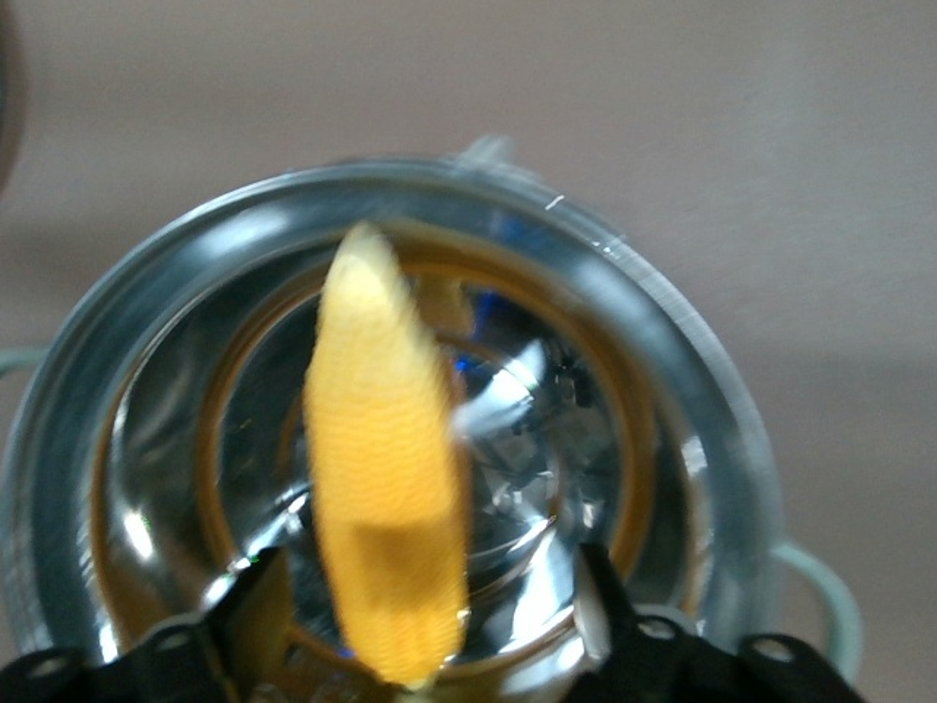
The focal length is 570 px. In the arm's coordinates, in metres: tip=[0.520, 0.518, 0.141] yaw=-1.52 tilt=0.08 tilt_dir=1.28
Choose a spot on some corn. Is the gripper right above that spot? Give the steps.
Corn: at (391, 530)
Spot straight below the gripper: (445, 524)
Error right in the image ≈ -0.018 m
Error up in the image ≈ 0.000 m
Image right, in the arm's axes = (cos(yaw), sin(yaw)) = (cos(-1.52), sin(-1.52)) = (0.051, -0.999)
Image up, in the arm's axes = (-sin(yaw), cos(yaw)) = (0.999, 0.051)
Move = error right * image right + error up * image up = -0.018 * (0.051, -0.999) + 0.000 * (0.999, 0.051) = (-0.001, 0.018) m
New position = tip + move = (0.520, 0.518) + (-0.001, 0.018) = (0.519, 0.536) m
Distance to move = sqrt((-0.001)^2 + 0.018^2) = 0.018 m
Lined up (within 0.02 m)? 0.018 < 0.02, so yes
